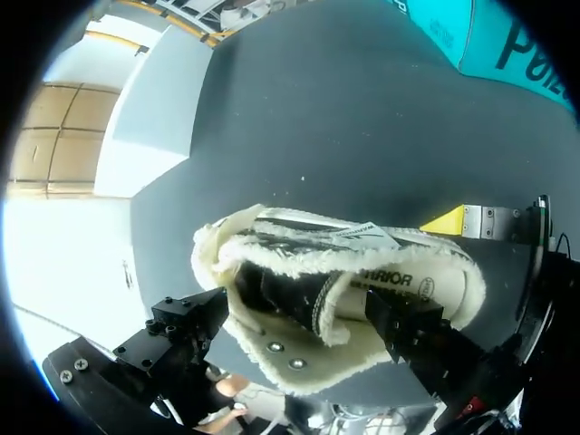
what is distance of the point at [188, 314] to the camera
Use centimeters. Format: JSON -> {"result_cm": 6.4}
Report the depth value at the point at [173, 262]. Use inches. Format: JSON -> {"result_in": 11.3}
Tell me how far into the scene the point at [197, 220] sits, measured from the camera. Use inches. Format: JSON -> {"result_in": 9.8}
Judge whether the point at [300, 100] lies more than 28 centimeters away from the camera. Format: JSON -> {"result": false}
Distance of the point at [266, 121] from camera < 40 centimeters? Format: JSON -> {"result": true}
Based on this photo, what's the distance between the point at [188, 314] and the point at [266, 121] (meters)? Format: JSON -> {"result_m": 0.205}
